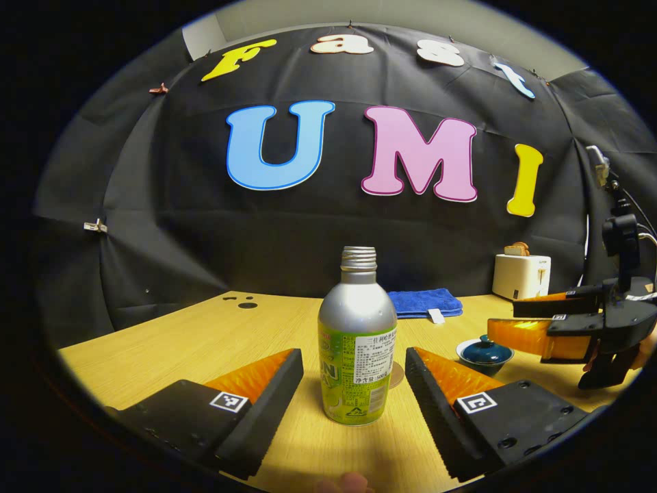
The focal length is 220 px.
From the camera's viewpoint, the closer of the point at [389, 275] and the point at [330, 370] is the point at [330, 370].
Along the camera's viewing axis, the point at [198, 172] is 534 millimetres out.
Looking through the camera, the point at [314, 276] is about 597 millimetres away.
The direct distance between the point at [465, 137] and the point at [314, 276] works out to 643 millimetres.
A string stretched from the point at [493, 298] to the point at [198, 172] would measure 1010 millimetres.
The point at [465, 137] lies at roughly 477 millimetres from the camera.
